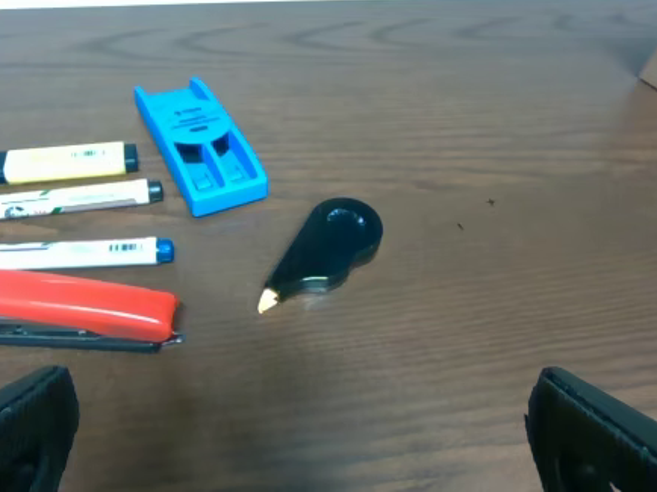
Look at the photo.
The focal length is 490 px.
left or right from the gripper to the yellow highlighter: left
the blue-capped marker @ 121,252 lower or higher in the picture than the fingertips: higher
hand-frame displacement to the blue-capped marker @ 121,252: 10.0 centimeters left / 6.6 centimeters down / 17.0 centimeters forward
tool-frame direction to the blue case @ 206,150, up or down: down
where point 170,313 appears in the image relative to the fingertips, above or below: above
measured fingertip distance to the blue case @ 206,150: 25.8 centimeters
